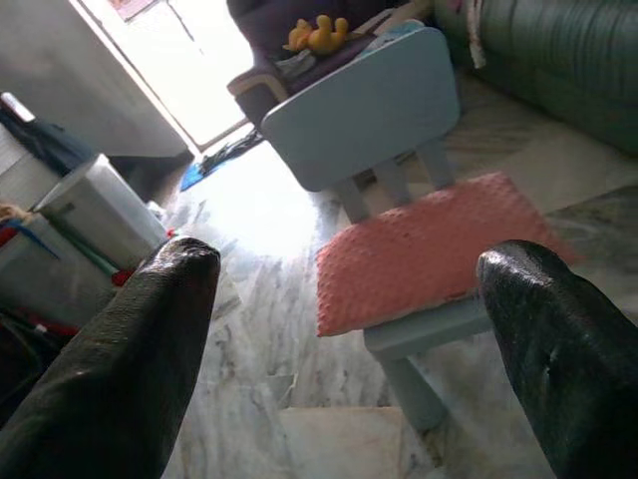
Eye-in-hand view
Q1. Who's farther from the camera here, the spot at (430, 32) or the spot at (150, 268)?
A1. That would be the spot at (430, 32).

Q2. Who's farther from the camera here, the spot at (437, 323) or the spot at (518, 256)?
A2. That would be the spot at (437, 323).

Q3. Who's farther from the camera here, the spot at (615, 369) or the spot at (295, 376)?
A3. That would be the spot at (295, 376).

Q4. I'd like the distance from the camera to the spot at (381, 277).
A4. Its depth is about 70.4 centimeters.

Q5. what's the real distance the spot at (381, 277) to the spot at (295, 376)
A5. Estimated: 54.8 centimeters.

